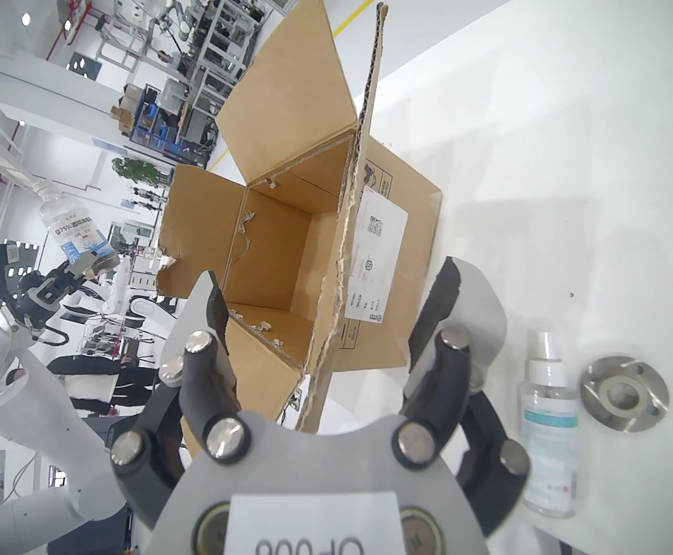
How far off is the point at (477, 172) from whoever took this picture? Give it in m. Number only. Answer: 0.293
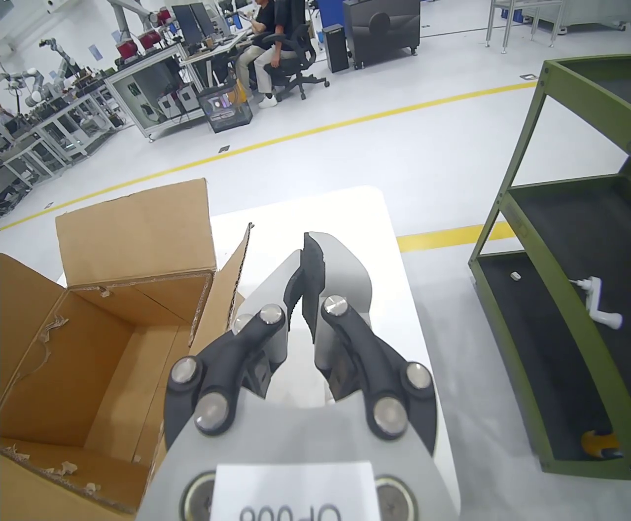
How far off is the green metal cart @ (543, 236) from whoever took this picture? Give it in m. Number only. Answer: 0.544
